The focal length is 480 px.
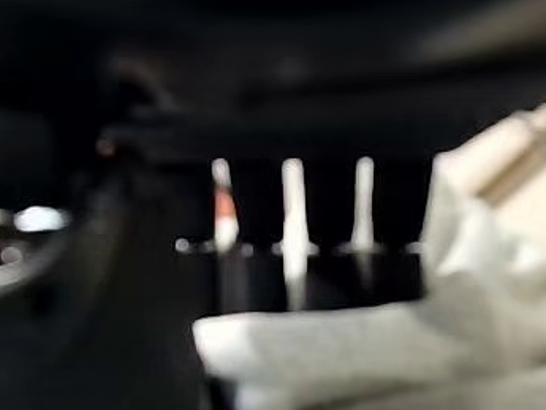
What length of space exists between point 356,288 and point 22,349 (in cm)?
7.7

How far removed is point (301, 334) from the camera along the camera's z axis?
0.372 feet

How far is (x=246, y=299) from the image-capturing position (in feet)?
0.389

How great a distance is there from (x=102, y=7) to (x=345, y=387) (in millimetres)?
93

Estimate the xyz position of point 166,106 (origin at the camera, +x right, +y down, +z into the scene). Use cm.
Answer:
(-1.3, -1.2, 6.4)

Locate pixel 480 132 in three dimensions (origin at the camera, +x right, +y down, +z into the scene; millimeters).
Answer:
(31, -11, 69)

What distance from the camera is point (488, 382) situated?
0.113 m

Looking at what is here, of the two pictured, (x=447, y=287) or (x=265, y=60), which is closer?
(x=265, y=60)

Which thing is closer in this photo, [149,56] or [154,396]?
[149,56]

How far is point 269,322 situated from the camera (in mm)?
115

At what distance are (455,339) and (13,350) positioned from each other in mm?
95

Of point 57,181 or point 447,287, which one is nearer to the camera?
point 57,181

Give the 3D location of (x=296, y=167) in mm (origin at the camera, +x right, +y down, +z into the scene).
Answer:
(6, -9, 118)

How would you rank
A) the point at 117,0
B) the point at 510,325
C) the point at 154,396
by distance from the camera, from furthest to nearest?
the point at 510,325, the point at 154,396, the point at 117,0

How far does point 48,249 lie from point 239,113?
29 mm

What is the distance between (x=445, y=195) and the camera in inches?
5.57

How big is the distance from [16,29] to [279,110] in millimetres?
30

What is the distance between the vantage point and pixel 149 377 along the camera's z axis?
0.077m

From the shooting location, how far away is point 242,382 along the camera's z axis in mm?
110

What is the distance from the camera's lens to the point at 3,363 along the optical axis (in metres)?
0.063

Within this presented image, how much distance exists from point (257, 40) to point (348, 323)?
79 mm

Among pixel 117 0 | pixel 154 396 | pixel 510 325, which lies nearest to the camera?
pixel 117 0

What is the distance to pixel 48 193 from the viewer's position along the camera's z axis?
65 millimetres
